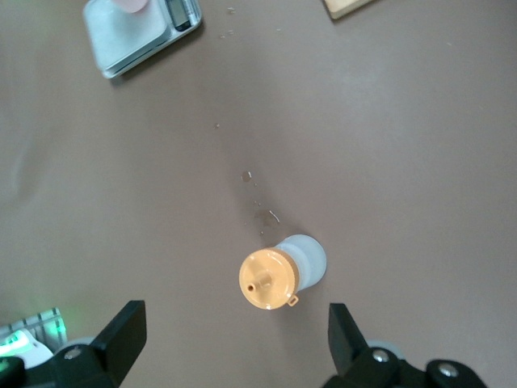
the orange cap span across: 2.1 in
